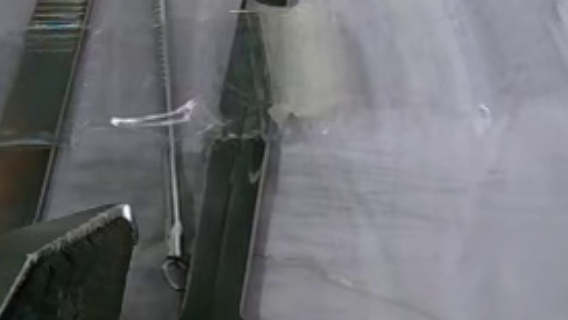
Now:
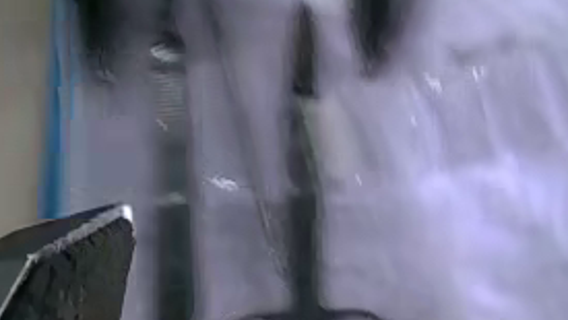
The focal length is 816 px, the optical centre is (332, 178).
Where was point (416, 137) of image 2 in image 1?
[446, 63]
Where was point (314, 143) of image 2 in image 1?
[273, 67]
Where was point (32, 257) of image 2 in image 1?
on the gripper
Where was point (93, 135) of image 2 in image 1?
out of view
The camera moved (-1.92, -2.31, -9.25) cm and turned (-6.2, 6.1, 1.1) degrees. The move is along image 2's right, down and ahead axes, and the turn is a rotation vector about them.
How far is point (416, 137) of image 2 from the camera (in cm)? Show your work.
Same point in image 1: (446, 63)
Lens distortion: small
With the camera's turn undone = (446, 63) rotated by (6.2, -6.1, -1.1) degrees = (357, -29)
Shift in y = -29 - 137 = -166 px
Pixels from centre = -29 - 178 = -207 px
Depth = (focal length × move down - pixels from centre × move ahead) / shift = (816 × (-2.31) - (-207) × (-9.25)) / (-166) = (-1884.96 - 1914.75) / (-166) = -3799.71 / (-166) = 22.9 cm
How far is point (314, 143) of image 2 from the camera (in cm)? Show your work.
Same point in image 1: (273, 67)
Lens distortion: small
With the camera's turn undone = (273, 67) rotated by (6.2, -6.1, -1.1) degrees = (179, -25)
Shift in y = -25 - 143 = -168 px
Pixels from centre = -25 - 178 = -203 px
Depth = (focal length × move down - pixels from centre × move ahead) / shift = (816 × (-2.31) - (-203) × (-9.25)) / (-168) = (-1884.96 - 1877.75) / (-168) = -3762.71 / (-168) = 22.4 cm
